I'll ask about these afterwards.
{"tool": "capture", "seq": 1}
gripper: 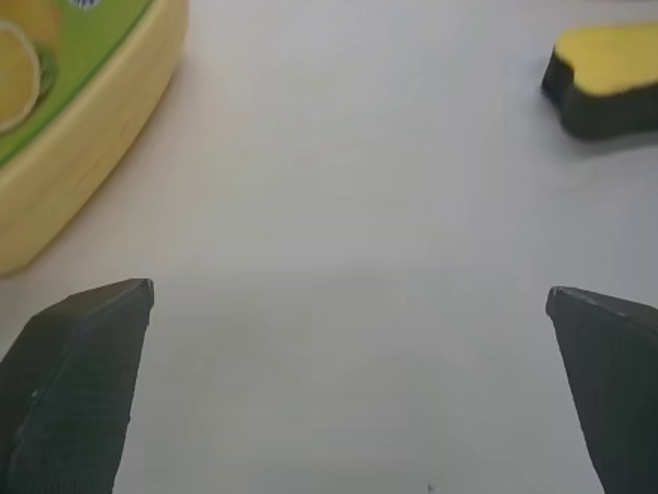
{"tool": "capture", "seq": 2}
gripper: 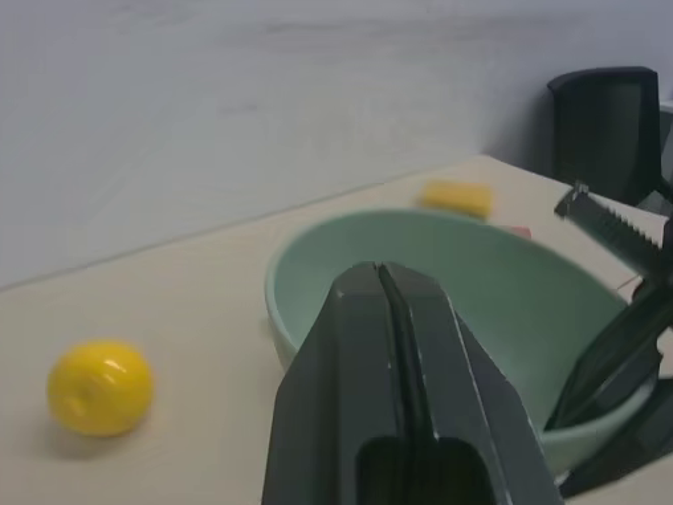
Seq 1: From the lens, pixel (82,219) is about 202mm away.
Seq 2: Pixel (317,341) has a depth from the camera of 72mm.
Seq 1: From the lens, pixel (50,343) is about 69mm away.
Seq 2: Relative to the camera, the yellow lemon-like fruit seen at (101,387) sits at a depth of 339mm.
